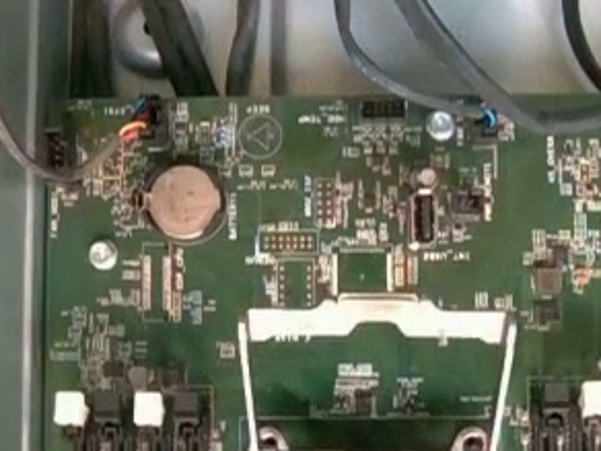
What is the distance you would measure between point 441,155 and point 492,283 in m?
0.038

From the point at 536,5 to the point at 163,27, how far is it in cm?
11.0

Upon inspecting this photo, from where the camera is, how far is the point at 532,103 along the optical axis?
226mm

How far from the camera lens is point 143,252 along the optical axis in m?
0.230

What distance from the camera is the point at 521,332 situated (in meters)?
0.221

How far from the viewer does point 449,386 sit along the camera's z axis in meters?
0.222

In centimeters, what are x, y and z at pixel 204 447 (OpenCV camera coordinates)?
(-2.6, 6.0, 22.4)

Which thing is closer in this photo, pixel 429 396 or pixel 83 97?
pixel 429 396

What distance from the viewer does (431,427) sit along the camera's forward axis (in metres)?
0.222

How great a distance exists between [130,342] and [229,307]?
0.095 feet

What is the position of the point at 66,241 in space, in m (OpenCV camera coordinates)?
(-0.065, 0.005, 0.232)

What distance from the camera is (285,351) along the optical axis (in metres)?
0.226

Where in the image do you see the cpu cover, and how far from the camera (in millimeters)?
(373, 309), 224 millimeters

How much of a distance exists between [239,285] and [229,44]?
75 mm

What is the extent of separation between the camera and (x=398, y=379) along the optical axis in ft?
0.733

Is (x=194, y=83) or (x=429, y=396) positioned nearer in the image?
(x=429, y=396)

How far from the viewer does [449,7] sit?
0.242m
